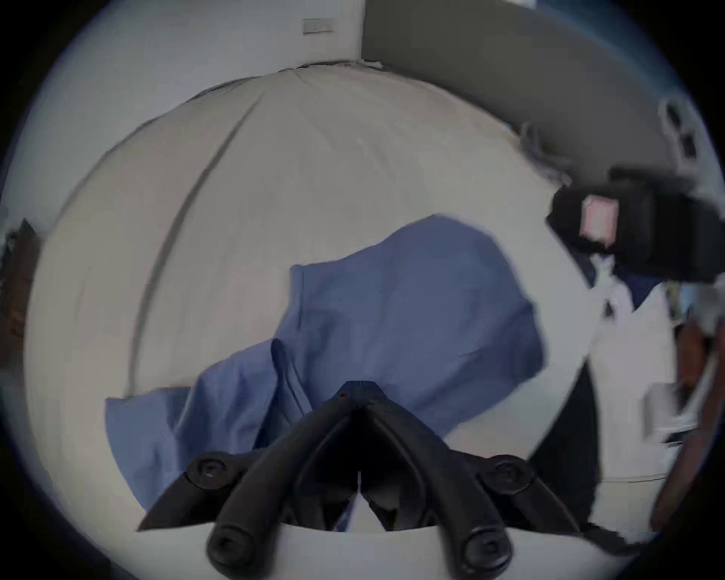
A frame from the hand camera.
Q: Camera distance of the surface at (301, 222)?
1: 0.331 m
2: 0.221 m
A: 2
Q: Camera distance of the surface at (198, 145)?
1: 0.278 m
2: 0.188 m
A: 1
Q: Camera distance of the surface at (290, 153)?
1: 2.675 m
2: 0.589 m
3: 0.276 m
4: 1.255 m
A: 3
Q: Camera distance of the surface at (227, 303)?
1: 0.362 m
2: 0.250 m
3: 0.119 m
4: 0.173 m
A: 4
Q: Camera distance of the surface at (358, 102)?
1: 1.265 m
2: 0.412 m
3: 2.215 m
4: 0.722 m
A: 2
Q: Camera distance of the surface at (361, 148)?
1: 1.247 m
2: 0.302 m
3: 0.614 m
A: 2
Q: please estimate depth for the surface at (545, 265)
1: 0.266 m
2: 0.453 m
3: 0.156 m
4: 0.091 m
A: 1
